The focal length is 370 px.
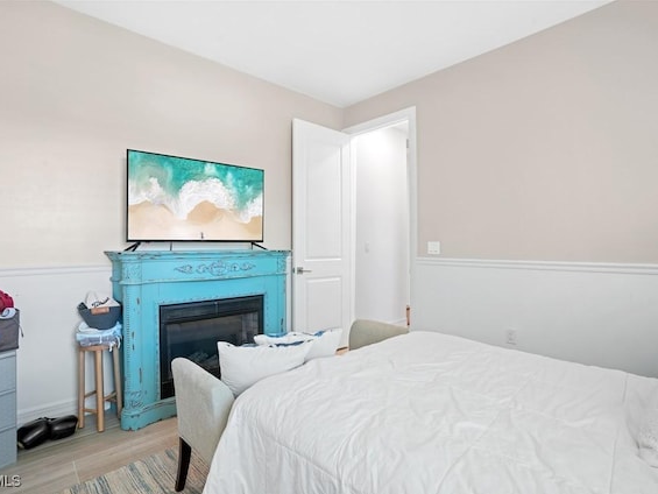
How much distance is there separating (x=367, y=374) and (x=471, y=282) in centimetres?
195

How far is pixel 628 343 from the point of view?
97.2 inches

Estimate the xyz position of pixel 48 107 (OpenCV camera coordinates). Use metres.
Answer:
(-1.83, -0.91, 2.36)

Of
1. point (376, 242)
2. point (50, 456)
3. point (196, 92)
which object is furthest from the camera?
point (376, 242)

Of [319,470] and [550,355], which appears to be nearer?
[319,470]

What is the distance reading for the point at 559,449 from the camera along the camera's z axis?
103cm

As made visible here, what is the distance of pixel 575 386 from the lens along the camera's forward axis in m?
1.50

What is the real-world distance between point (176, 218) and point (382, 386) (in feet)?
6.96

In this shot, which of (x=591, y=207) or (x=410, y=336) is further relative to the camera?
(x=591, y=207)

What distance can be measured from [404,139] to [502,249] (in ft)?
9.41

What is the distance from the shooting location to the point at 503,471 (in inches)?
36.7

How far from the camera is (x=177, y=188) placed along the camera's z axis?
2852mm

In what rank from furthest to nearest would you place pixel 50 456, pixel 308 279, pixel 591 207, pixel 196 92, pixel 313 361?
1. pixel 308 279
2. pixel 196 92
3. pixel 591 207
4. pixel 50 456
5. pixel 313 361

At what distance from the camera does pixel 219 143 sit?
3.24 meters

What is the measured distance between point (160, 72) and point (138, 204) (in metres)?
1.08

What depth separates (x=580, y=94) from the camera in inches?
105

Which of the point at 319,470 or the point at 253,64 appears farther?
the point at 253,64

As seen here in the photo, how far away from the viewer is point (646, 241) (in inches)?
94.9

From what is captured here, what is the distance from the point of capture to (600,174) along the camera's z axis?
2.58 meters

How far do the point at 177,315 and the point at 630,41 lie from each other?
140 inches

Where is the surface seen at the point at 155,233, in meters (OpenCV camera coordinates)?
(-1.30, -0.10, 2.74)

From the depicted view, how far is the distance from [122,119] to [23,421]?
2.13 metres

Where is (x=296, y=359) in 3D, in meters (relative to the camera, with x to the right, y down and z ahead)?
(-0.15, 0.50, 1.64)
